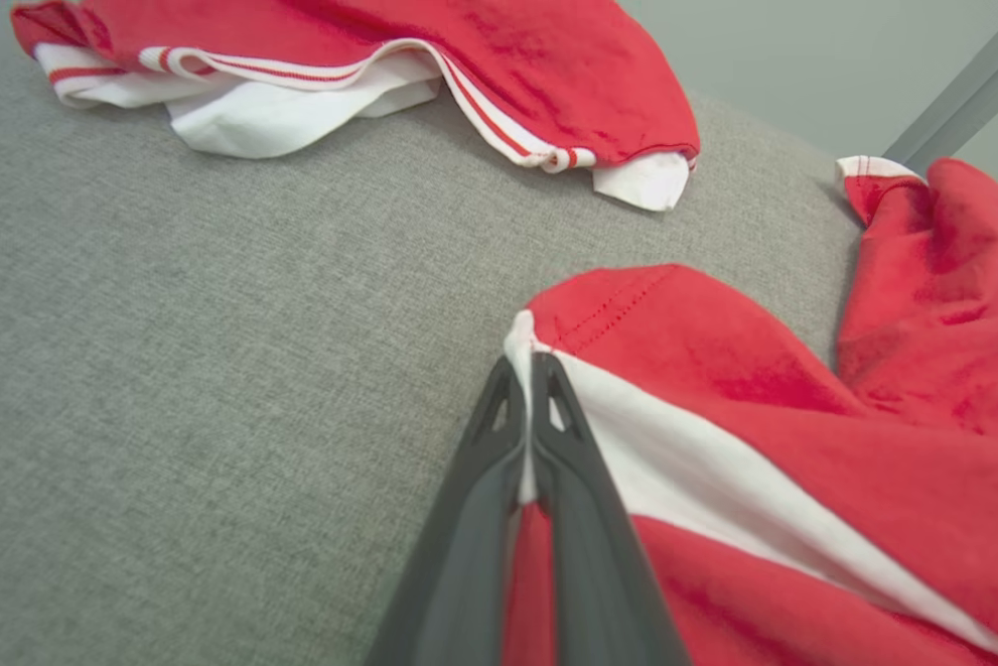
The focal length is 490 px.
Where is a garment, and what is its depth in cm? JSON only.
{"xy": [268, 67], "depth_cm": 15.9}
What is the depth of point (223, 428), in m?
0.112
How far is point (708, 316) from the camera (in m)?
0.151
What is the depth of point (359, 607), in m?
0.101
